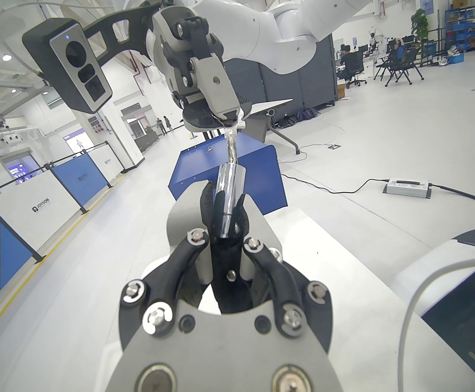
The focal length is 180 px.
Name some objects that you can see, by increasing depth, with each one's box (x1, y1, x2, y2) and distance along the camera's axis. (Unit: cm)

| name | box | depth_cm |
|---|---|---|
| white table | [95, 207, 475, 392] | 29.9 |
| blue box | [168, 132, 287, 215] | 67.5 |
| white table | [241, 99, 299, 154] | 238.4 |
| black folding chair | [385, 48, 424, 87] | 370.7 |
| blue partition panel | [52, 154, 107, 206] | 391.3 |
| black folding chair | [373, 49, 397, 81] | 411.5 |
| white partition panel | [88, 145, 124, 182] | 498.7 |
| black office chair | [344, 51, 367, 88] | 507.1 |
| white table | [363, 53, 387, 77] | 515.0 |

